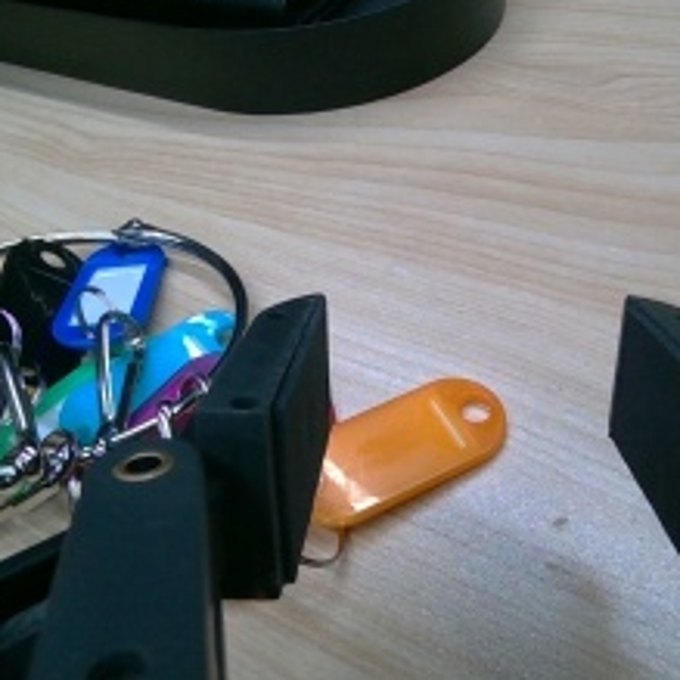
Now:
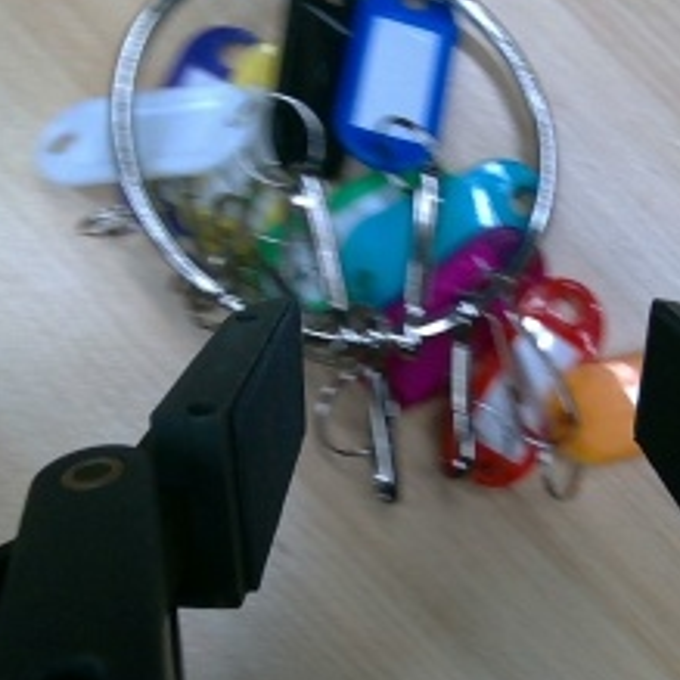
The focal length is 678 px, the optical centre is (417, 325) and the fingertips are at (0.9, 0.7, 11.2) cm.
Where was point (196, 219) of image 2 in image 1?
out of view
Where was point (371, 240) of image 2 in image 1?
[82, 401]
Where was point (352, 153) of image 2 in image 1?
[64, 348]
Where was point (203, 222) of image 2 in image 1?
out of view
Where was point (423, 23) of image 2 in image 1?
[138, 261]
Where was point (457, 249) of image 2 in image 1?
[168, 382]
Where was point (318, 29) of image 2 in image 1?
[37, 277]
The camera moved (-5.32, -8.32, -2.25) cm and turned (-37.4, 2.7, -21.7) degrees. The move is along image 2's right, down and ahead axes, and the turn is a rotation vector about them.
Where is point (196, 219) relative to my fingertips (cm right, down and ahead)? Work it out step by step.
Match in image 1: out of view, so can't triangulate
Depth ~ 13.3 cm
Right of the camera = (x - centre x) * depth / focal length = (196 - 417) * 13.3 / 678 = -4.3 cm
Down from the camera = (y - centre y) * depth / focal length = (219 - 325) * 13.3 / 678 = -2.1 cm
From the fingertips = (right, down, depth) - fingertips = (-4.3, -2.1, 13.3) - (0.9, 0.7, 11.2) = (-5.2, -2.8, 2.1) cm
If I closed now, would that point be between the fingertips? no
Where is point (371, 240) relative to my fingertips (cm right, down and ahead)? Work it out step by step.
Match in image 1: (82, 401)
Lens distortion: small
With the camera's turn undone = (82, 401) rotated by (37.4, -2.7, 21.7) degrees = (49, -266)
Disparity in y = -266 - 240 = -506 px
Pixels from centre = -266 - 325 = -591 px
Depth = (focal length * move down - pixels from centre * move ahead) / disparity = (678 * (-8.32) - (-591) * (-2.25)) / (-506) = (-5640.96 - 1329.75) / (-506) = -6970.71 / (-506) = 13.8 cm
Right of the camera = (x - centre x) * depth / focal length = (371 - 417) * 13.8 / 678 = -0.9 cm
Down from the camera = (y - centre y) * depth / focal length = (240 - 325) * 13.8 / 678 = -1.7 cm
From the fingertips = (right, down, depth) - fingertips = (-0.9, -1.7, 13.8) - (0.9, 0.7, 11.2) = (-1.8, -2.4, 2.6) cm
If I closed now, would that point be between the fingertips? no
